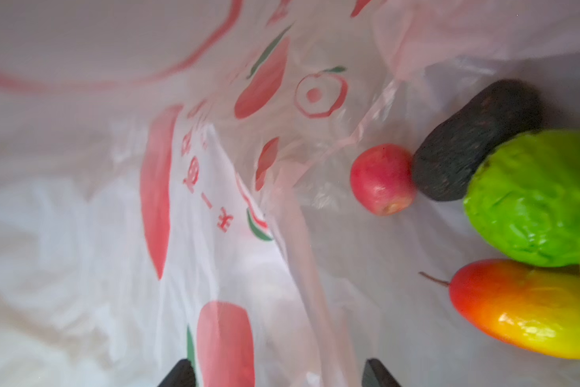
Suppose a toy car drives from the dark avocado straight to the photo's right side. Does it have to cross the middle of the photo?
no
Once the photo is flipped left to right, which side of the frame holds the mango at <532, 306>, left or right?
left
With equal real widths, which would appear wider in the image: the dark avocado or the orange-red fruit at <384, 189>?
the dark avocado
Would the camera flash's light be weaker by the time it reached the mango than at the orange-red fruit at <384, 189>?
no
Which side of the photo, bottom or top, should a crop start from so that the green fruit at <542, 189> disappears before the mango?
top
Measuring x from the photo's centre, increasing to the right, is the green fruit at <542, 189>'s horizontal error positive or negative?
positive
